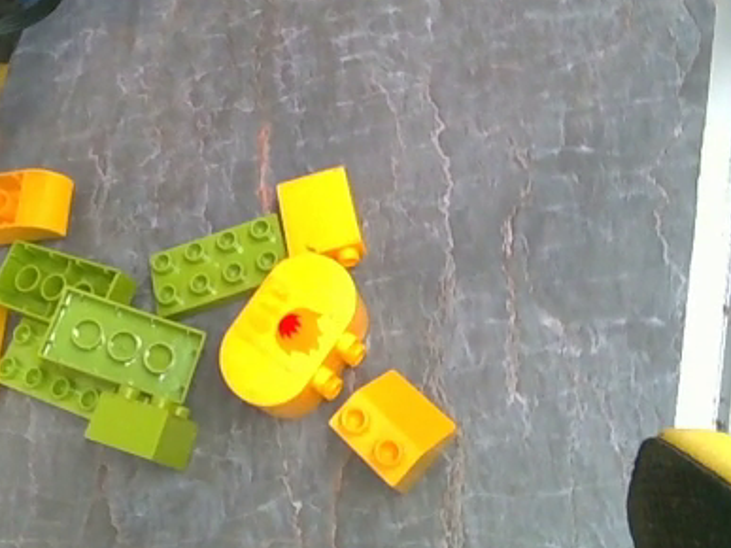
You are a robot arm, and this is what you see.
Which is larger in real life: the long green brick @ (123, 344) or the lime green brick @ (152, 429)? Return JSON. Answer: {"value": "long green brick"}
Down or up: in the picture, where is the lime green brick @ (152, 429) compared with the long green brick @ (123, 344)? Return JSON. Answer: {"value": "down"}
Which side of the image should the long green brick @ (123, 344) move toward to become horizontally centred? Return JSON. Answer: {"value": "right"}
Which way should someone move the lime green brick @ (152, 429) so it appears centred left-to-right in the photo, with the camera unchanged? Return JSON. Answer: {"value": "right"}
